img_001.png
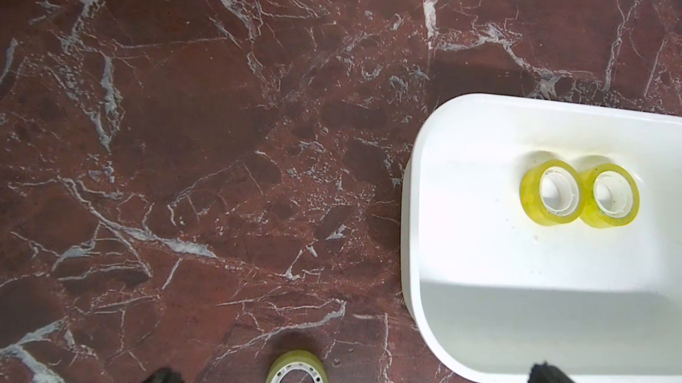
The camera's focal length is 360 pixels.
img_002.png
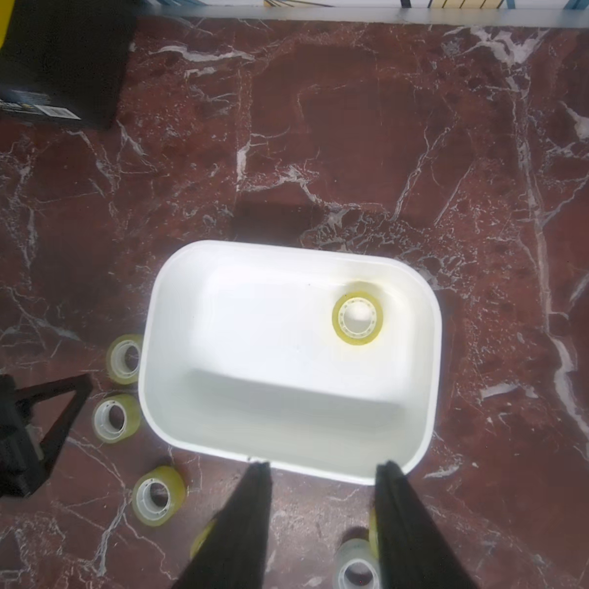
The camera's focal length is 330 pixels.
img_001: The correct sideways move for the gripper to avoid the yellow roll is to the left.
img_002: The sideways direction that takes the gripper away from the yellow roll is right.
